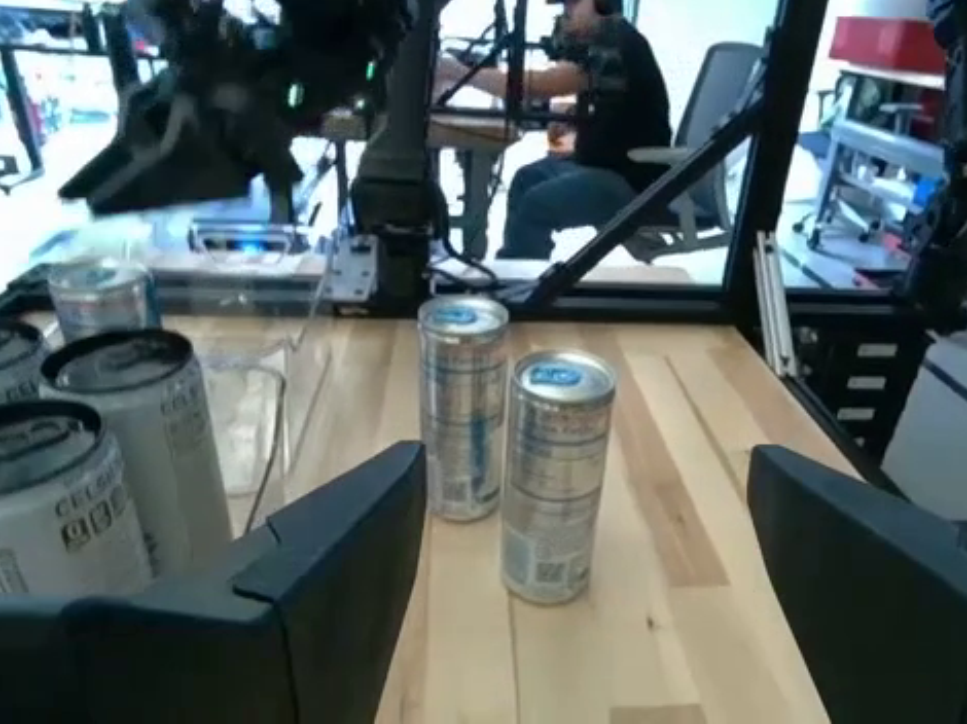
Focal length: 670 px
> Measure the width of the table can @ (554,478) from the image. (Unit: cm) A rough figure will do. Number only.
5
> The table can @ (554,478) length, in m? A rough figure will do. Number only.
0.14
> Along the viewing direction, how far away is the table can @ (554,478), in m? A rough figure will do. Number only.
0.34
